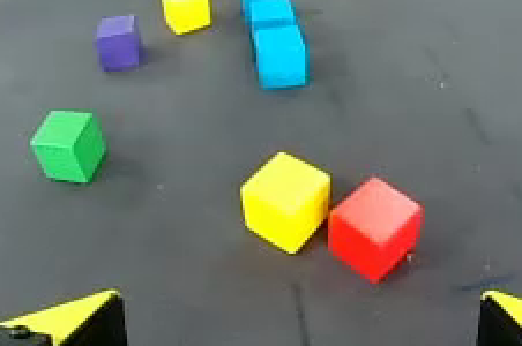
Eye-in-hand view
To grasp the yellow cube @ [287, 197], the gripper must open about 3.7 centimetres.
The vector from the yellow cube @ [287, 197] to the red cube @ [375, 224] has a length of 4.1 centimetres.
